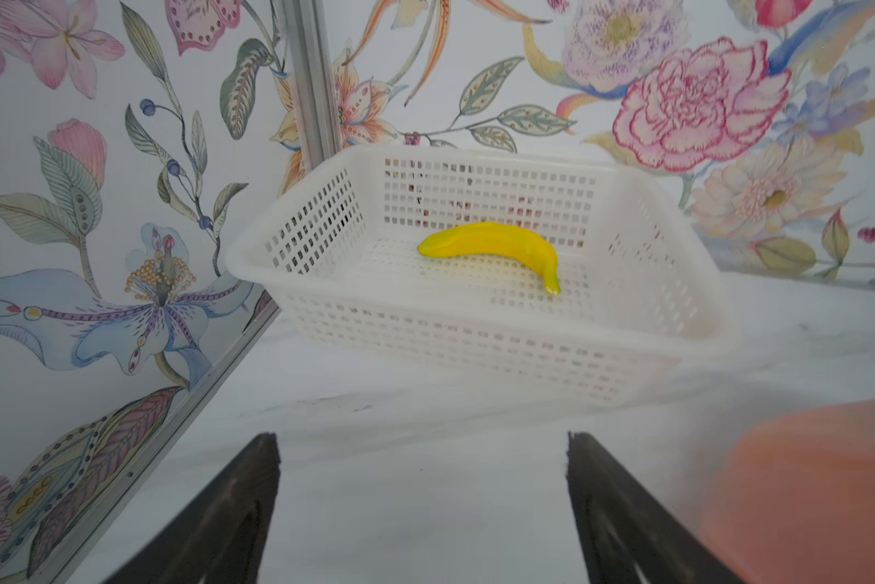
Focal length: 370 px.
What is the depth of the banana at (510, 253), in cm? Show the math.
Actual size ≈ 13.2 cm
Edges: (440, 232), (556, 267)
Size in pixels = √((556 − 440)² + (267 − 232)²) = 121 px
Depth = focal length × actual size ÷ size in pixels = 370 × 13.2 ÷ 121 = 40.4 cm
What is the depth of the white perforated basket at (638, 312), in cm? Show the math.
Actual size ≈ 35.1 cm
Edges: (267, 209), (730, 309)
Size in pixels = √((730 − 267)² + (309 − 209)²) = 474 px
Depth = focal length × actual size ÷ size in pixels = 370 × 35.1 ÷ 474 = 27.4 cm
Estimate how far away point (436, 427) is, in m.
0.273
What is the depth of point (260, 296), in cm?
44.1
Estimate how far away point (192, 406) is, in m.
0.346
